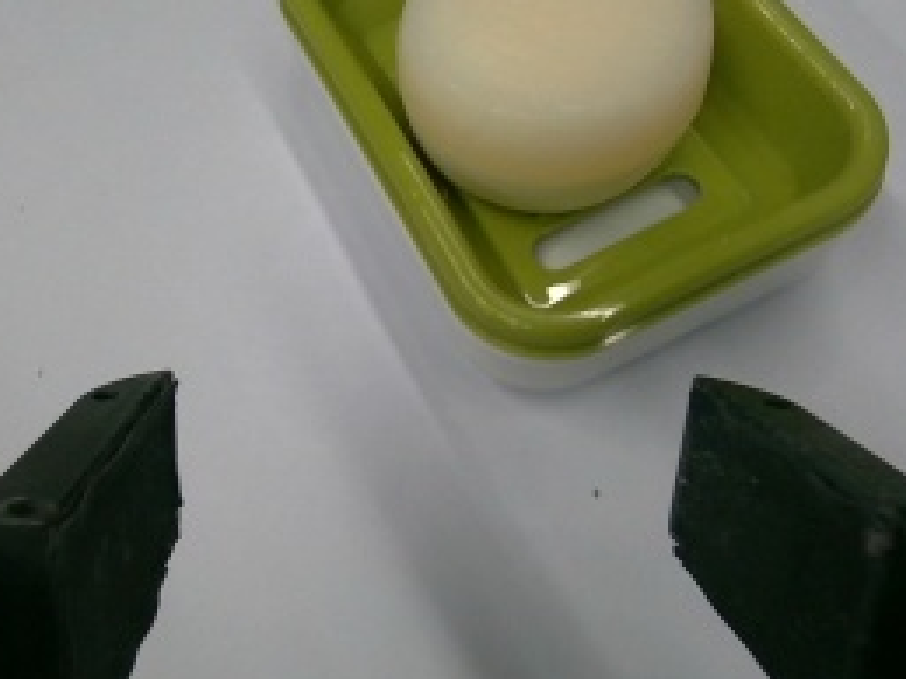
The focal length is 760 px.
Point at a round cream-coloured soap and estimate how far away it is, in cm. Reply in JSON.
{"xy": [557, 33], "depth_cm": 15.1}
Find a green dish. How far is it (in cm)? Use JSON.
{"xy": [778, 155], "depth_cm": 17.4}
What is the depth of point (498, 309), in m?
0.146
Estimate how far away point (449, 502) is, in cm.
16.7
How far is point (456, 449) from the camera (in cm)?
17.1
